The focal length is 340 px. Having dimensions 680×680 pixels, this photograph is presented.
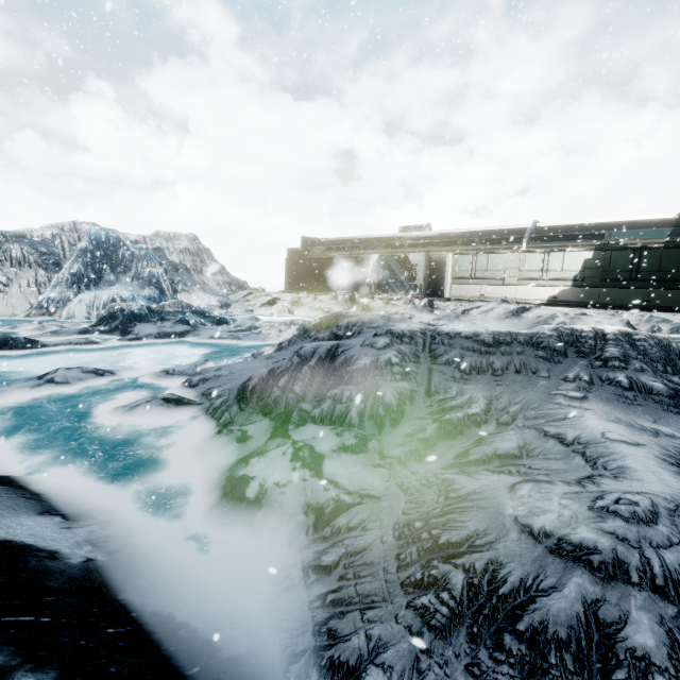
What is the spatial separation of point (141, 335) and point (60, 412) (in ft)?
20.0

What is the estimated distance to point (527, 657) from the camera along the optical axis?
164 cm

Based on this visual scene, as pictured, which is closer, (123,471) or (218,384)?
(123,471)

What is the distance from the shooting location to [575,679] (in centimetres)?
157

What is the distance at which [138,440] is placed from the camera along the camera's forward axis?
497cm

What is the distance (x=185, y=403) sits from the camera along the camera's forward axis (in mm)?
5801

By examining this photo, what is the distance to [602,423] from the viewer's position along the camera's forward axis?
3.40 m

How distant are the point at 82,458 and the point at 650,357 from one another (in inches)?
298

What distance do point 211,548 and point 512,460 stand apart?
2821 millimetres

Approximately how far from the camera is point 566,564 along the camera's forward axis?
190 cm

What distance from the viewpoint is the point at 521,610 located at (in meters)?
1.80

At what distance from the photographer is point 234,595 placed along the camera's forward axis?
259 cm

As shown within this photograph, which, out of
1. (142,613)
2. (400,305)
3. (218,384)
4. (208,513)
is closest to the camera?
(142,613)

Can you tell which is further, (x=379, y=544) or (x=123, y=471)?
(x=123, y=471)

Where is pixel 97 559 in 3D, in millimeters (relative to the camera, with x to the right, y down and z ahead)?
(-1887, 1705, 2643)

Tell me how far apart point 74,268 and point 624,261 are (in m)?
29.1

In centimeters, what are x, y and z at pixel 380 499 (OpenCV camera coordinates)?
(37, 146, 310)

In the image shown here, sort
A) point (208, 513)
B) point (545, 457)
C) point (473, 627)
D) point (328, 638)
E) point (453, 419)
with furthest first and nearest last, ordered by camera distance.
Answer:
point (453, 419) > point (208, 513) > point (545, 457) > point (328, 638) > point (473, 627)

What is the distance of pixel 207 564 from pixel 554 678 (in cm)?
249

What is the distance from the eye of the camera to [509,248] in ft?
62.1

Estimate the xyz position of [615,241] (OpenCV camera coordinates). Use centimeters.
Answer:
(1322, -471, 1630)

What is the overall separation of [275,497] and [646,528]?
2779 mm

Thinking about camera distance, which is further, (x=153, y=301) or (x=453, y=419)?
(x=153, y=301)
